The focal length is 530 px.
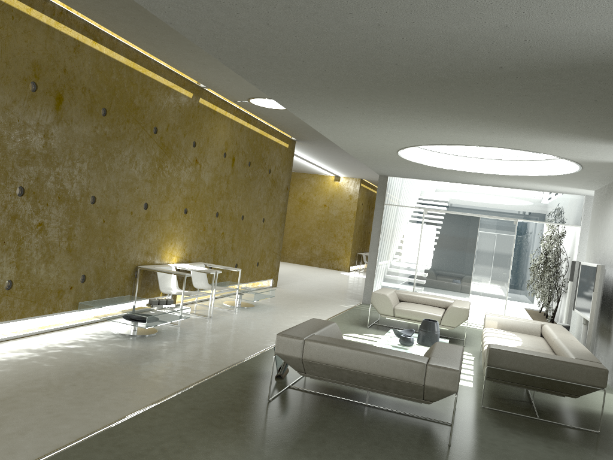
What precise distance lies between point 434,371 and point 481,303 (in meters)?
6.84

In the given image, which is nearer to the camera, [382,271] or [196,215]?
[196,215]

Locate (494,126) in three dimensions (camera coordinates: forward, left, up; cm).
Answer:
(528, -187, 103)

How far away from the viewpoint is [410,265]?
10.8 metres

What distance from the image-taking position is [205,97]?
8022mm

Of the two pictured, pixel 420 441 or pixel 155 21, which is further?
pixel 155 21

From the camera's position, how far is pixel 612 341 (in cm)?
671

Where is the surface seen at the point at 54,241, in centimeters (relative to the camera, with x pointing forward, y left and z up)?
(554, 263, -12)

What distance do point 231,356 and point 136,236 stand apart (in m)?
2.24

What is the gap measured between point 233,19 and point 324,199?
1562 centimetres

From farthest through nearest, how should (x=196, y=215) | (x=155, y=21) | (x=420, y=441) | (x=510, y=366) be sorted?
(x=196, y=215)
(x=155, y=21)
(x=510, y=366)
(x=420, y=441)

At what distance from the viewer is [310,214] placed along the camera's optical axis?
62.5ft

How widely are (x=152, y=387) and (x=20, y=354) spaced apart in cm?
139

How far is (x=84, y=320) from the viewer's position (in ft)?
20.2

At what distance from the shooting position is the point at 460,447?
13.0 ft

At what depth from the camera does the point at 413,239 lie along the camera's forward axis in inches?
427

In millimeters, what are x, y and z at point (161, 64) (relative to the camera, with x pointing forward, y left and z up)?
(6871, 1871, 2134)

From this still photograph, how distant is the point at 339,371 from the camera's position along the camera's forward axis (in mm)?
4243

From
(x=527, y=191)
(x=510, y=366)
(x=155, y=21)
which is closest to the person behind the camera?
(x=510, y=366)

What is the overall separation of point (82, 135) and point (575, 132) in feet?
16.5

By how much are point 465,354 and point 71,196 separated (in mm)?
5394

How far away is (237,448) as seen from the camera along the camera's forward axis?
343 centimetres

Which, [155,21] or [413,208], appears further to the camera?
[413,208]
